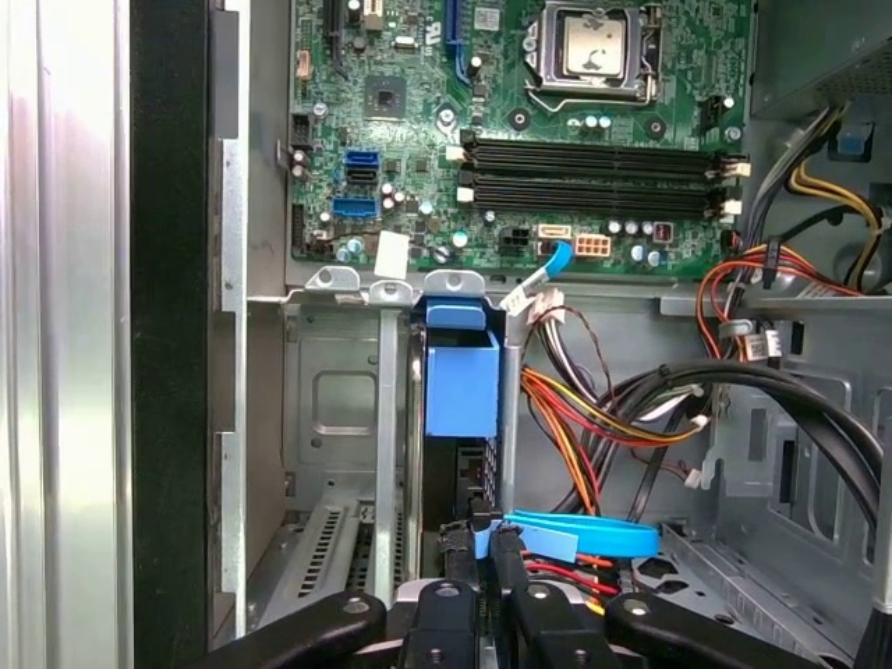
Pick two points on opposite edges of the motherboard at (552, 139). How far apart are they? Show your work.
Physical span ≈ 24.5 cm
Edge pixels: (289, 139), (740, 139)
Span in pixels = 740 − 289 = 451 px
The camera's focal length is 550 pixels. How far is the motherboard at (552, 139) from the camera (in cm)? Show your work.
Distance from the camera = focal length × physical span / span in pixels = 550 × 24.5 / 451 = 29.9 cm
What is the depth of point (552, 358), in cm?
29.4
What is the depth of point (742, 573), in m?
0.282
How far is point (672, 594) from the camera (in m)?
0.257
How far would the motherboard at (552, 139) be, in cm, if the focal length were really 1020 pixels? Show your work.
Distance from the camera = focal length × physical span / span in pixels = 1020 × 24.5 / 451 = 55.4 cm
